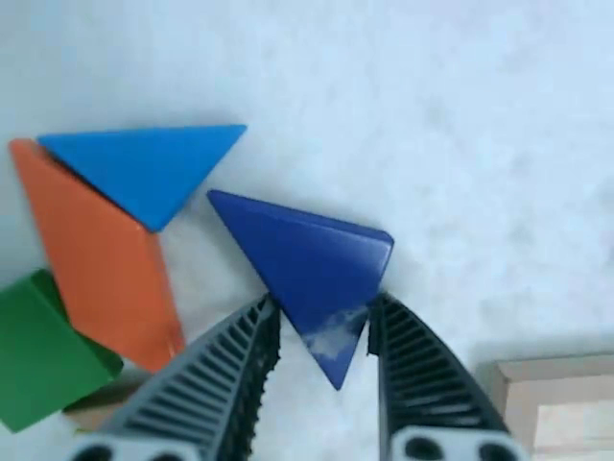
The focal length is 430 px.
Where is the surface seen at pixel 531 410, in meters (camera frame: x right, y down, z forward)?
(0.062, 0.049, 0.119)

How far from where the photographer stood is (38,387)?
11.5 cm

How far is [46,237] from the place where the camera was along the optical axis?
103 mm

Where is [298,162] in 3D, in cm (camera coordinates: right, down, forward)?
(-0.2, -1.7, 10.6)

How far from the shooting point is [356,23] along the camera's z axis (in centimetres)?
9.7

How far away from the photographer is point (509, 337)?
123 millimetres

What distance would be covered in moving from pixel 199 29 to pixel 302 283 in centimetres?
6.3

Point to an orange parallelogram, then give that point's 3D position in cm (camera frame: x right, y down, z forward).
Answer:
(97, 255), at (-5.0, 0.6, 10.4)

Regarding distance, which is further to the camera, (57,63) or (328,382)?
(328,382)

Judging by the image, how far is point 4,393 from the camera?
0.115 metres

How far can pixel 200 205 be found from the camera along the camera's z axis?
4.27 inches

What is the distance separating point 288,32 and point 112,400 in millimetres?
108

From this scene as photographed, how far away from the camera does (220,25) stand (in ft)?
0.315

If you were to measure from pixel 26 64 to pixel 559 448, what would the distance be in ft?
0.583

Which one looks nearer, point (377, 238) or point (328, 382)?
point (377, 238)

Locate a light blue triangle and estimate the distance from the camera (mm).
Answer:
(144, 164), 98 mm

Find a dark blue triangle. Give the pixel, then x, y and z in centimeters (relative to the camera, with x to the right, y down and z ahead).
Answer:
(307, 265), at (0.0, 0.9, 10.7)

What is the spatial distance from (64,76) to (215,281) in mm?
60

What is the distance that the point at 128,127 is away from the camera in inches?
4.02
